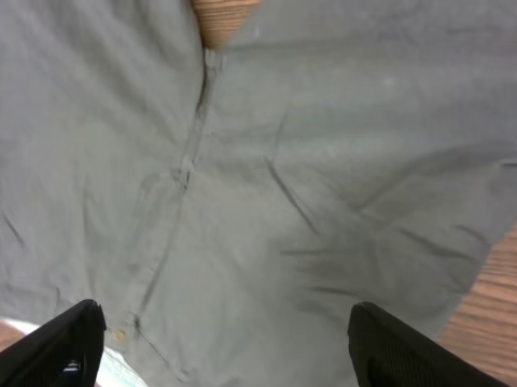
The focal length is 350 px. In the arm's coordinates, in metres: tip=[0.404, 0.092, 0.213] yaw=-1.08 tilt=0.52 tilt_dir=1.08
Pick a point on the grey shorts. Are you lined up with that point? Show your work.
Grey shorts: at (253, 184)
Going straight down, the gripper lands at: (302, 232)
Gap right in the image ≈ -0.044 m
Gap up in the image ≈ 0.042 m
Image right, in the arm's axes = (cos(yaw), sin(yaw)) = (cos(-1.08), sin(-1.08)) = (0.471, -0.882)
Image up, in the arm's axes = (-sin(yaw), cos(yaw)) = (0.882, 0.471)
Move = gap right * image right + gap up * image up = -0.044 * (0.471, -0.882) + 0.042 * (0.882, 0.471) = (0.016, 0.059) m
Goal = tip + move = (0.404, 0.092) + (0.016, 0.059) = (0.420, 0.151) m
Distance to move = sqrt(0.016^2 + 0.059^2) = 0.061 m
Lined up (within 0.02 m)? 0.061 >= 0.02, so no
